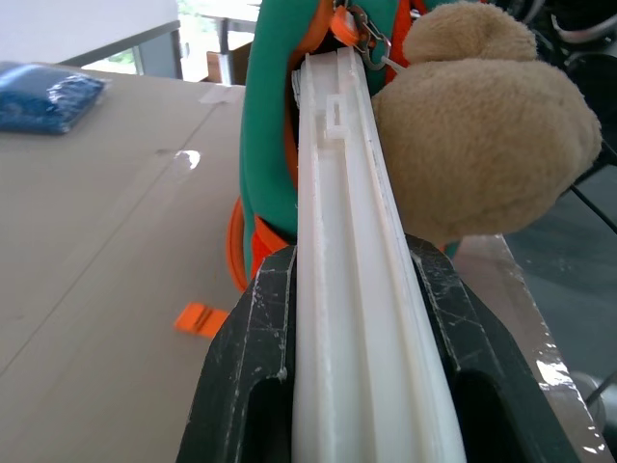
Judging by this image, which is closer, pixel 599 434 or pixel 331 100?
pixel 331 100

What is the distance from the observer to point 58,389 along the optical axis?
236mm

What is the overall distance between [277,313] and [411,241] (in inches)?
1.40

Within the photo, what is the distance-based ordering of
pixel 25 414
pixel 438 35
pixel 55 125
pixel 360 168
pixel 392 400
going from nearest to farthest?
1. pixel 392 400
2. pixel 360 168
3. pixel 438 35
4. pixel 25 414
5. pixel 55 125

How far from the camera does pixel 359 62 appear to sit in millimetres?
115

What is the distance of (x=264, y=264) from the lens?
0.08 metres

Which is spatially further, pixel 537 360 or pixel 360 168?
pixel 537 360

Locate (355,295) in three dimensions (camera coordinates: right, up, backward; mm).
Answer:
(8, -11, -65)

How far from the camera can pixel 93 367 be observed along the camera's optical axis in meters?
0.25

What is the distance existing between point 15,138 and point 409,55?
0.55 metres

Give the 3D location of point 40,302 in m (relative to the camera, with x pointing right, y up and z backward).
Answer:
(-0.204, -0.054, -0.288)

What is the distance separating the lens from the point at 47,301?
0.29 meters

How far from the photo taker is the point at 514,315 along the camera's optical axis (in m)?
0.32

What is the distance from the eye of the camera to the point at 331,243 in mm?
72

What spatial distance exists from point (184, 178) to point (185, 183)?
0.45 inches

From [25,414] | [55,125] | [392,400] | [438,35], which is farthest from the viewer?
[55,125]

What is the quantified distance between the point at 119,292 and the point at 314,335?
28.5 centimetres

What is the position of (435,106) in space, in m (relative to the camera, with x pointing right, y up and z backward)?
(0.036, 0.036, -0.109)

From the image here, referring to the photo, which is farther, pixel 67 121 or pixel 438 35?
pixel 67 121

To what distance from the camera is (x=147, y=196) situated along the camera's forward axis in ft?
1.33

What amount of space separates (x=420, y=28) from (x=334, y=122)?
0.174 ft

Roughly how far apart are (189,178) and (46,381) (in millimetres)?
252

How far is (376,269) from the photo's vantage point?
6.7 cm
